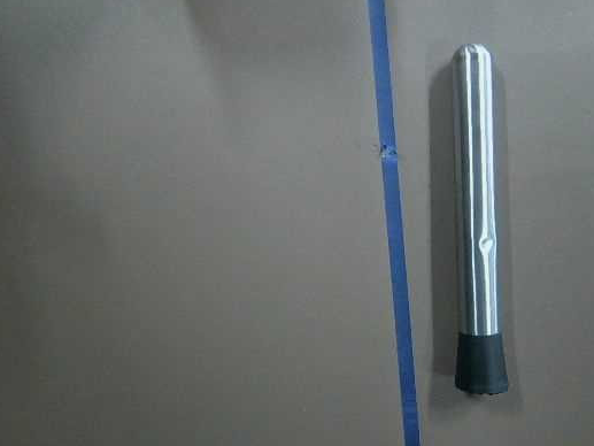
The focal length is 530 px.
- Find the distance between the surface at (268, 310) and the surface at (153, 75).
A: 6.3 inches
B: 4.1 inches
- A
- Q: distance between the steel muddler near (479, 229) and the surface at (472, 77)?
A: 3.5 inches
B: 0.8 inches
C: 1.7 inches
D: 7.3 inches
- A
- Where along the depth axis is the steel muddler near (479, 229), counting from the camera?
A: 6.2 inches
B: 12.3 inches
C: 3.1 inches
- B
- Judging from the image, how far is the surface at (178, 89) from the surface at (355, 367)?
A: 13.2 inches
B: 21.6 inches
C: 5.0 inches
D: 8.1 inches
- D
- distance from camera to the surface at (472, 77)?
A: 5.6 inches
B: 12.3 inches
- B
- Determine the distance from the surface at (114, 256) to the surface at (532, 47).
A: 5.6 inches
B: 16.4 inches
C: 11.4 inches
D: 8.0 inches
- C
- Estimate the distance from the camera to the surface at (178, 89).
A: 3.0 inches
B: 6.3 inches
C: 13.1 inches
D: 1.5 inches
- C
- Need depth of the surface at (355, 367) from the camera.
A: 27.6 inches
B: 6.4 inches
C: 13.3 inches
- C
